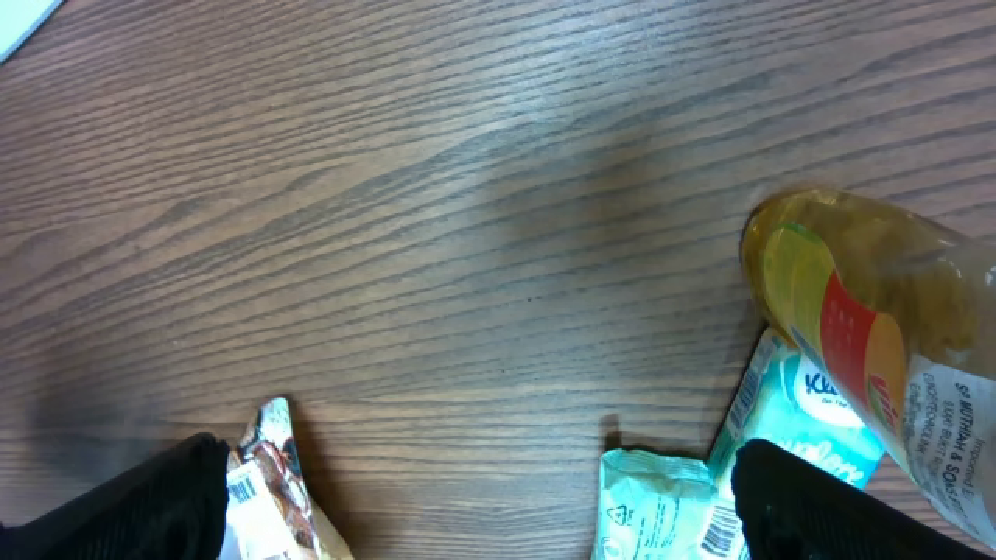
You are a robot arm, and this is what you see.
Would moving the gripper 4.8cm in its pointing direction leave it still before the snack bag at x=277, y=523? True or false?
=> true
Camera distance of the bottle? (in centimeters) Round it.
=> 12cm
side-to-side offset of the barcode at x=724, y=526 from fingertips
(in centimeters) Round it.
=> right 10cm
how much left or right till im lined up with the snack bag at x=277, y=523
(in centimeters) Round it.
=> left 11cm
